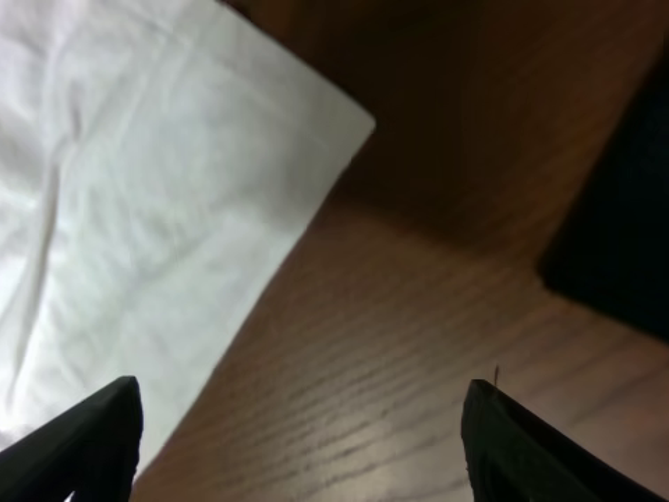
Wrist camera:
Guess how far the spot at pixel <630, 460> is from the lens. In centimetres, please.
Answer: 15.3 centimeters
Guess how far the spot at pixel <35, 398> is from the lens. In centimetres, please.
Answer: 19.8 centimeters
Guess how far the spot at pixel <268, 81> is from the lens. In centimetres, please.
Answer: 16.7 centimeters
